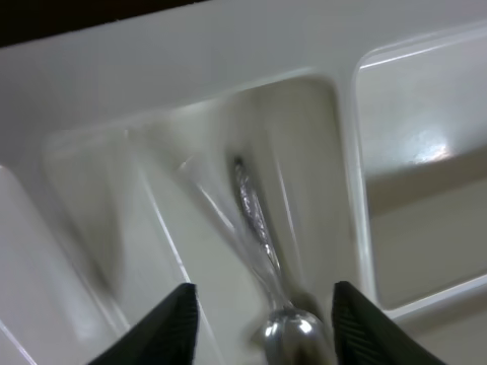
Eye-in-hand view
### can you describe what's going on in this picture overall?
it's a close look down into a pale tray or organizer split into compartments. the middle compartment holds something shiny and rounded at one end, with a pale see-through handle and a darker textured one lying next to each other. the other compartments in view look empty.

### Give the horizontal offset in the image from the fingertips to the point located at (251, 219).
Compared with the fingertips, the point located at (251, 219) sits off to the side by 0.7 cm to the left.

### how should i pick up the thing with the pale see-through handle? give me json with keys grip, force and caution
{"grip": "pinch across the narrow handle", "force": "light but firm", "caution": "don't bump the compartment walls or snag the darker handle beside it"}

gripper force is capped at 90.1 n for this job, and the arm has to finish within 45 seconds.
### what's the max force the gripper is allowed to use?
the gripper force is capped at 90.1 n.

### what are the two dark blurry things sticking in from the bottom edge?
they look like the tips of the gripper's fingers.

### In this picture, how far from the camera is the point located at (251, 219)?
From the viewpoint of this photo, the point located at (251, 219) is 15.3 cm away.

